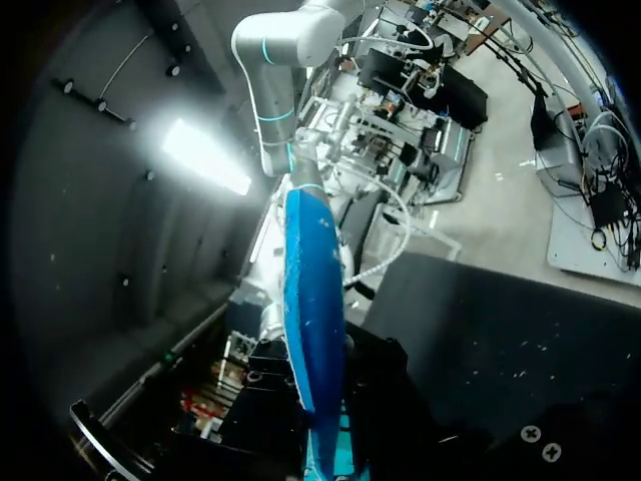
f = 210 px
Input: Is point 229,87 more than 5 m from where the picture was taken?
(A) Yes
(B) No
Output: (B) No
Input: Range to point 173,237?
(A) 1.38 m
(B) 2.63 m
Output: (B) 2.63 m
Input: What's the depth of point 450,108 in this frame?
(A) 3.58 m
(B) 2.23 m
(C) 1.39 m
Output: (C) 1.39 m
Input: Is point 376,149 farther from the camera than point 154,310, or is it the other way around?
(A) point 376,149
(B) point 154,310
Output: (A) point 376,149
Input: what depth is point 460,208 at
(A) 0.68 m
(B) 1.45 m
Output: (B) 1.45 m
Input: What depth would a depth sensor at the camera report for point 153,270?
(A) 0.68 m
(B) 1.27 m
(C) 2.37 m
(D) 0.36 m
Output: (C) 2.37 m
